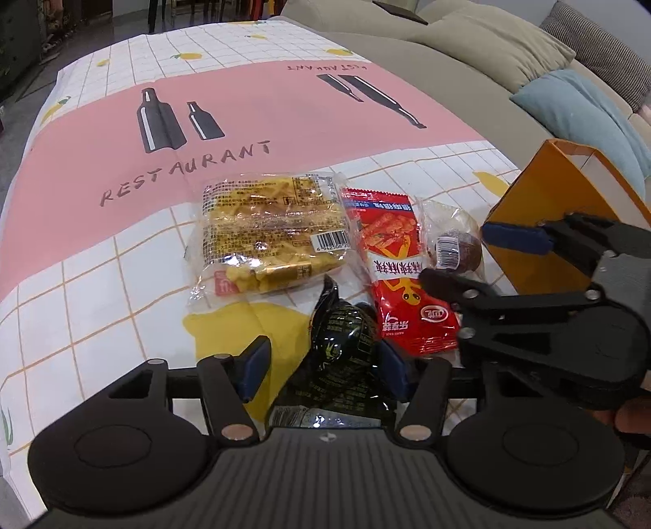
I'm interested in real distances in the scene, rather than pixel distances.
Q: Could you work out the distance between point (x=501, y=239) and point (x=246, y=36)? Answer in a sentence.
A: They're about 65.3 centimetres apart.
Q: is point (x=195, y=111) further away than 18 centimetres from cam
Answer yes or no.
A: Yes
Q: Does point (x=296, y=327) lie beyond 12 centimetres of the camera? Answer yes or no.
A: Yes
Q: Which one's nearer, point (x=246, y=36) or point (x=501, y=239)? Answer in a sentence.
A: That would be point (x=501, y=239).
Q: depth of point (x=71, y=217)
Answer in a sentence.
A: The depth is 18.1 centimetres.
